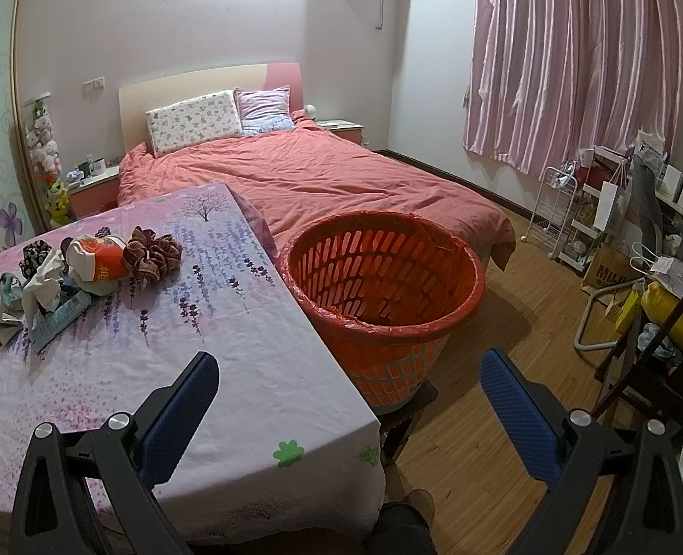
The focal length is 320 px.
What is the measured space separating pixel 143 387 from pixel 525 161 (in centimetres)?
248.9

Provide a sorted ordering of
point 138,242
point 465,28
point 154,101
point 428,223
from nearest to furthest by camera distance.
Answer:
point 138,242 → point 428,223 → point 154,101 → point 465,28

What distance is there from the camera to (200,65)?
1.795 m

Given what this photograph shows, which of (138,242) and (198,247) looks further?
(198,247)

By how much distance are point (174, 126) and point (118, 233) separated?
5.784 feet

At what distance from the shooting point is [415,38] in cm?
234.3

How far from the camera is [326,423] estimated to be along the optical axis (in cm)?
22.2

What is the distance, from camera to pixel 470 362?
1.109m

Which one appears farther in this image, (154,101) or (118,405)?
(154,101)

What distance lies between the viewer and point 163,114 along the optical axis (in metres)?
1.691

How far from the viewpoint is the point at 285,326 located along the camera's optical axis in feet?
0.998

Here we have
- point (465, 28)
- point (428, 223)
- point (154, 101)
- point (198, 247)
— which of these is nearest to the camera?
point (198, 247)

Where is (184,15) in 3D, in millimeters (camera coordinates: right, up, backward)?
(-1175, 1868, -1476)

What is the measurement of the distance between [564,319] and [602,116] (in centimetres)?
136.7

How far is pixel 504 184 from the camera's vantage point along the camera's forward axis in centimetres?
227.3

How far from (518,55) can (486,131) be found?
713mm

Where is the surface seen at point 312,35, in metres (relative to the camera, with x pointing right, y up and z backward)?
(-0.271, 2.047, -2.099)

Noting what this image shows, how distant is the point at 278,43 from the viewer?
200.6cm

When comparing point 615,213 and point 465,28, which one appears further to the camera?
point 465,28

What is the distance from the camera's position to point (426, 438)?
0.873 metres

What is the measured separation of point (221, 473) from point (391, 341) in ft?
0.664

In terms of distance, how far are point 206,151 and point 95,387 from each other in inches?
73.50

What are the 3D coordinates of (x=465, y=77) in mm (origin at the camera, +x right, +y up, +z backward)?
(1048, 1700, -2148)
